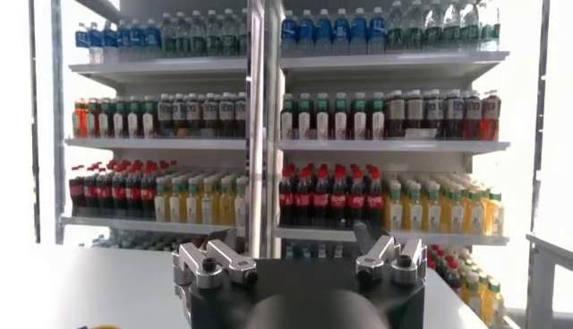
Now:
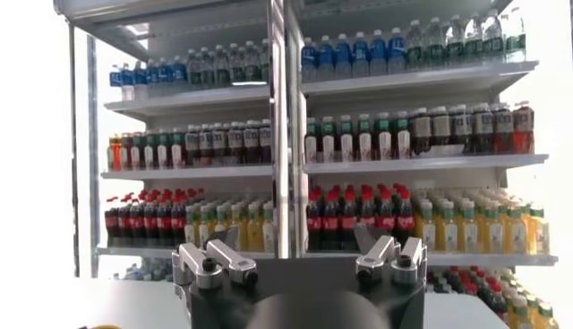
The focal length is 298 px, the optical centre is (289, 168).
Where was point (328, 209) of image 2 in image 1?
[300, 186]
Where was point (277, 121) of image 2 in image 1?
[253, 96]
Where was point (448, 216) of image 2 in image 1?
[414, 197]
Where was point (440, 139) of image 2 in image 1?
[413, 122]
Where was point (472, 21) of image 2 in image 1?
[451, 6]
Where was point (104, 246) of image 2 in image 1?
[68, 215]
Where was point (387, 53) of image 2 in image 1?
[367, 32]
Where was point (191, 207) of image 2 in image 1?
[162, 179]
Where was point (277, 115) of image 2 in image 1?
[253, 90]
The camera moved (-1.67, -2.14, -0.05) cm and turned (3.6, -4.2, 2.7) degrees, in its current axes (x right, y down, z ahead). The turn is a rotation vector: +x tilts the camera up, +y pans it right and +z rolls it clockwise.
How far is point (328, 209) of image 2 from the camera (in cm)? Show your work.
Same point in image 1: (300, 186)
Lens distortion: small
Corrected for the turn = (300, 186) rotated by (-3.6, 4.2, -2.7) degrees = (323, 204)
Parallax in x = 323 - 328 = -5 px, too small to triangulate
Estimated depth: about 119.4 cm
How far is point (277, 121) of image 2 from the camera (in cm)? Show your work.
Same point in image 1: (253, 96)
Lens distortion: small
Corrected for the turn = (253, 96) rotated by (-3.6, 4.2, -2.7) degrees = (272, 117)
Parallax in x = 272 - 277 = -5 px, too small to triangulate
Estimated depth: about 111.1 cm
